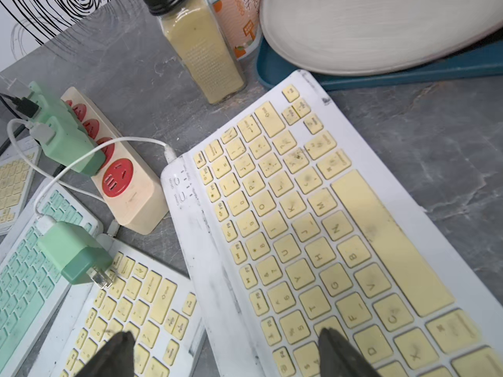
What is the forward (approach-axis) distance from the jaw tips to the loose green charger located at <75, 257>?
3.8 in.

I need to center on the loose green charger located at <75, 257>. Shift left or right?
Left.

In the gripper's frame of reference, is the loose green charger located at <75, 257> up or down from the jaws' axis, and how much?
Down 1.7 in.

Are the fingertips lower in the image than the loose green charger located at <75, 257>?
Yes.

